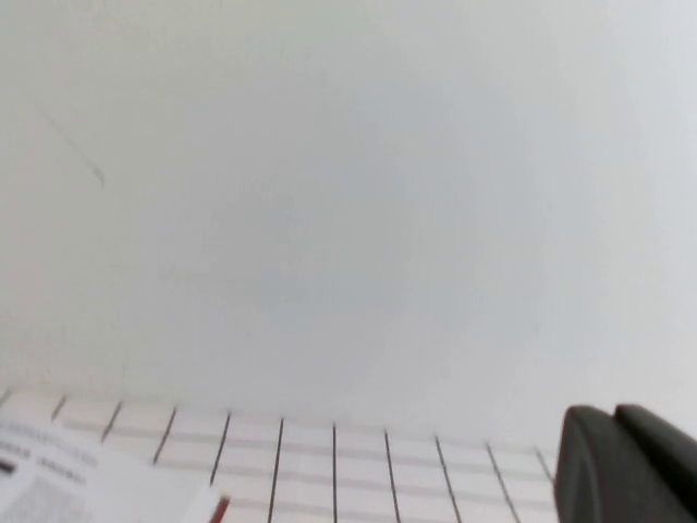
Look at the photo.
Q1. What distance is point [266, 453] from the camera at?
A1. 55.0 cm

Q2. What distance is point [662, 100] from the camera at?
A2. 51.2 cm

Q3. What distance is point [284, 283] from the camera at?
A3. 55.8 cm

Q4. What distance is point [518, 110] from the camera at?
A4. 51.2 cm

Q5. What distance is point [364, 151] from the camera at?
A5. 52.1 cm

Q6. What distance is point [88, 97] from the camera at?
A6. 50.6 cm

